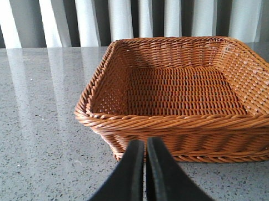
From where the camera is, is the spot at column 230, row 44 the more distant one compared to the empty brown wicker basket at column 195, row 127? Return a boolean.
true
Could you tell me how far apart the empty brown wicker basket at column 195, row 127 and the spot at column 161, row 194 really are?
0.174 m
Tell me how far into the scene the spot at column 249, row 119 sits, measured from the camera.
0.236 m
